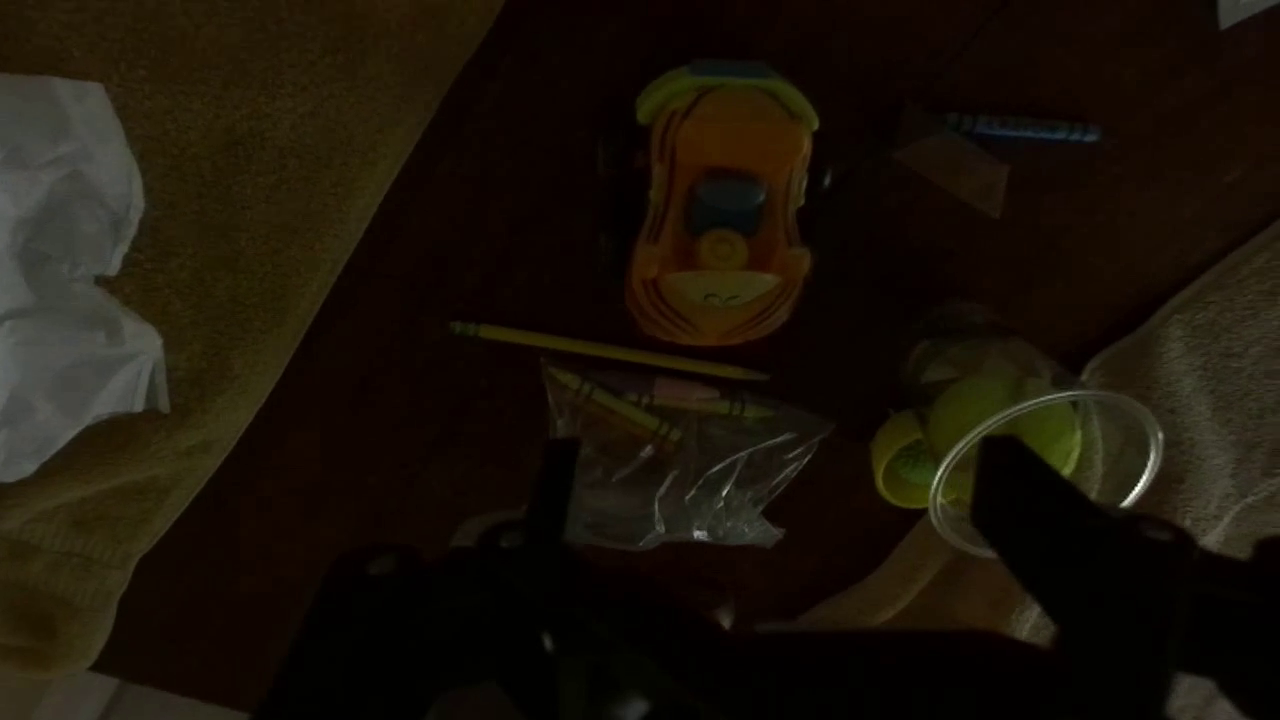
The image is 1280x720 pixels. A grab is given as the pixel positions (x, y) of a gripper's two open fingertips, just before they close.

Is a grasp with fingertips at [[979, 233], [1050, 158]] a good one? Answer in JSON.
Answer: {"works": false, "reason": "slips"}

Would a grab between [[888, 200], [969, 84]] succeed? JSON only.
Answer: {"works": true}

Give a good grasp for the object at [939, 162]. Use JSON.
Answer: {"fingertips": [[915, 195], [980, 112]]}

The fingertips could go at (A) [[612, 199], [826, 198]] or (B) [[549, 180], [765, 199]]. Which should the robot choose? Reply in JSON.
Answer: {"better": "A", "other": "finger_hits_object"}

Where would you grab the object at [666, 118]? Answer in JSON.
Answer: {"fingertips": [[621, 205], [817, 241]]}

